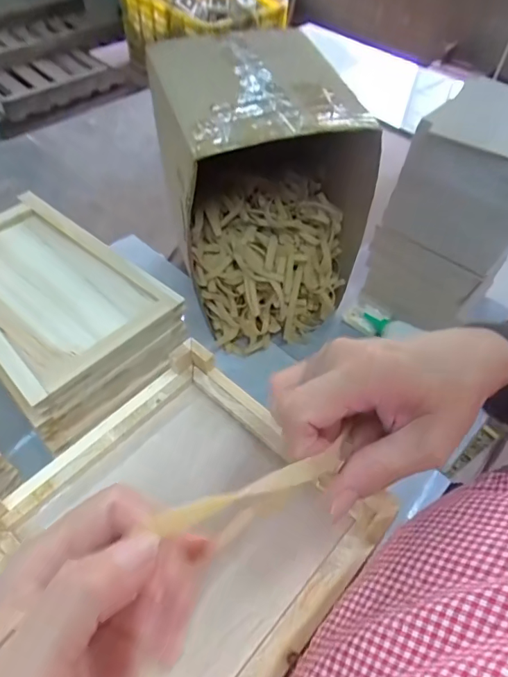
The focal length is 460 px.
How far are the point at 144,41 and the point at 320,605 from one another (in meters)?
2.33

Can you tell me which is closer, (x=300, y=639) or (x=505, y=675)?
(x=505, y=675)

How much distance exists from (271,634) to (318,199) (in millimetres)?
667

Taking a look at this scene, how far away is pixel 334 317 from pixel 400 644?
714 mm

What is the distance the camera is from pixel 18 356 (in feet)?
1.95

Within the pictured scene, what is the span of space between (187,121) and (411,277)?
1.564 feet

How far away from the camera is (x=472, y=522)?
22.0 centimetres

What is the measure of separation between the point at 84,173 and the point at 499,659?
128.1 cm

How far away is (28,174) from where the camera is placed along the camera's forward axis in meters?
1.17

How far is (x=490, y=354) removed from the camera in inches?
10.01

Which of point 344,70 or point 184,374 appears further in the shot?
point 344,70

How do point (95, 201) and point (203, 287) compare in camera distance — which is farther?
point (95, 201)

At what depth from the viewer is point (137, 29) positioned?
2.02m

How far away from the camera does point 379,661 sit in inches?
7.31

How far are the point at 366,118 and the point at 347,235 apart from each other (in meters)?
0.22

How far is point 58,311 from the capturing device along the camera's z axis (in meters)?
0.65

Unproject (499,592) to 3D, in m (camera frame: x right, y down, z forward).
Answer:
(0.094, 0.097, 0.178)

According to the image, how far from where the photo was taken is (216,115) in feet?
1.91

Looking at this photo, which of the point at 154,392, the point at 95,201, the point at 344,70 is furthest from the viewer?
the point at 344,70

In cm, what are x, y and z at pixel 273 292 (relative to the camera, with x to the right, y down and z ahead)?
(3.3, -7.7, 77.5)

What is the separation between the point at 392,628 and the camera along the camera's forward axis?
0.19 metres

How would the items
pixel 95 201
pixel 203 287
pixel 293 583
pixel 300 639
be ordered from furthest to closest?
pixel 95 201 > pixel 203 287 > pixel 293 583 > pixel 300 639

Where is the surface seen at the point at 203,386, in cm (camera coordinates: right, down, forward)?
(-4.1, 3.9, 37.8)
